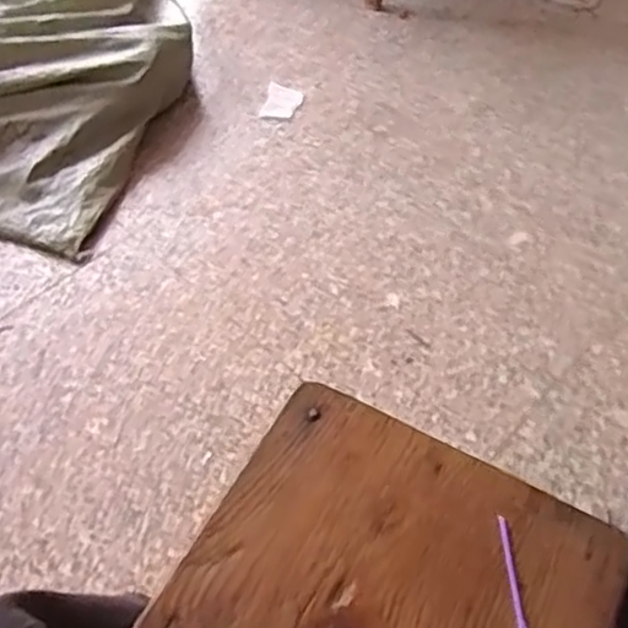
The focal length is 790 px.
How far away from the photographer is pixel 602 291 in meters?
1.140

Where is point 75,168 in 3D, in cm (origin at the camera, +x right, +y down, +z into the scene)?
(-37.1, -22.7, 122.3)

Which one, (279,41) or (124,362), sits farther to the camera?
(279,41)

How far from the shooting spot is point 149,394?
1036mm

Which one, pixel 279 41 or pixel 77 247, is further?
pixel 279 41

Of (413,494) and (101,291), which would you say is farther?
(101,291)

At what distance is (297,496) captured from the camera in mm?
500

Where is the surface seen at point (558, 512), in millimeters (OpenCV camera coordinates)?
(151, 121, 495)

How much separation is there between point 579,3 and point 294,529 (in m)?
1.426

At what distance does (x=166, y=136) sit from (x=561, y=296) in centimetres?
70.7

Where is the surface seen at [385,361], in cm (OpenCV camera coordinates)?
(9.7, 6.2, 106.8)

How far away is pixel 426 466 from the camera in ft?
1.665

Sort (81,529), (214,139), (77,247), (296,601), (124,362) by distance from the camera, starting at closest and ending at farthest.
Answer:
(296,601)
(81,529)
(124,362)
(77,247)
(214,139)

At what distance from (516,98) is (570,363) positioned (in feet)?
1.711

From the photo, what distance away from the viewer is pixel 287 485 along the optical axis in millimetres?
504

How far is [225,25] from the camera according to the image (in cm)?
151.5

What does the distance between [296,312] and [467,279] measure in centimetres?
25.4

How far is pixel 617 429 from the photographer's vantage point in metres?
1.006

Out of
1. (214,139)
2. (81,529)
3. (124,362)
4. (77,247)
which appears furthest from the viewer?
(214,139)

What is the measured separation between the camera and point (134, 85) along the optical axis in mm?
1256

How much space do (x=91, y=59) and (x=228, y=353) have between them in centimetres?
55.8

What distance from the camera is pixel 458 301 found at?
3.680ft

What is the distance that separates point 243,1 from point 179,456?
0.984 metres
